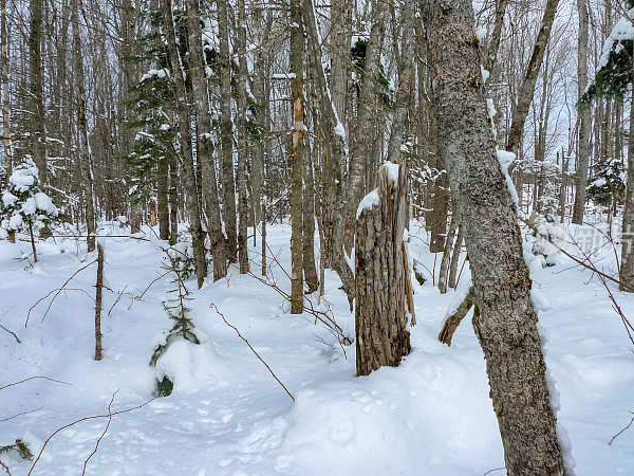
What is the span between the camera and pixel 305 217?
6873 millimetres

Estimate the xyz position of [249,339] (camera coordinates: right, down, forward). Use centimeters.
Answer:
(-82, 127, 471)

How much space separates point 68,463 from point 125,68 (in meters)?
13.6

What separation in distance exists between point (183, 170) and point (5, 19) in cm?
769

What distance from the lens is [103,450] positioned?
92.5 inches

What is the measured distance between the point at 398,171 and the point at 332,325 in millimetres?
2508

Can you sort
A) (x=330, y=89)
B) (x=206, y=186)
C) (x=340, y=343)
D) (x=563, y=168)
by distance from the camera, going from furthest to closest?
1. (x=563, y=168)
2. (x=206, y=186)
3. (x=330, y=89)
4. (x=340, y=343)

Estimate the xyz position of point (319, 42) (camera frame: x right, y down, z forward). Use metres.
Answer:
(0.05, -2.35, 4.42)

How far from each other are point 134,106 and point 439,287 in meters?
9.64

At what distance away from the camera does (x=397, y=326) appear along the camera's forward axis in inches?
112

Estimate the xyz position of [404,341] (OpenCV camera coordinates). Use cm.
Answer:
(71, 82, 287)

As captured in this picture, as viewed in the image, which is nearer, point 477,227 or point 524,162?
point 477,227

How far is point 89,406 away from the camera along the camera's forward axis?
9.80 feet

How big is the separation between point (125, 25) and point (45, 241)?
852 centimetres

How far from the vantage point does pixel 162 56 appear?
838 centimetres

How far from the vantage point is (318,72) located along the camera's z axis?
13.4ft

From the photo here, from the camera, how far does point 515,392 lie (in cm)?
138

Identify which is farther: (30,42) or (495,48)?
(30,42)

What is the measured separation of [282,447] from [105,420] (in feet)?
4.20

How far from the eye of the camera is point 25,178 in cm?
1115

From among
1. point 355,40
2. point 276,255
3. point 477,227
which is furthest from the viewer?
point 276,255

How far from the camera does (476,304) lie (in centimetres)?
145

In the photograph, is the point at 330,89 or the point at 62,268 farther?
the point at 62,268
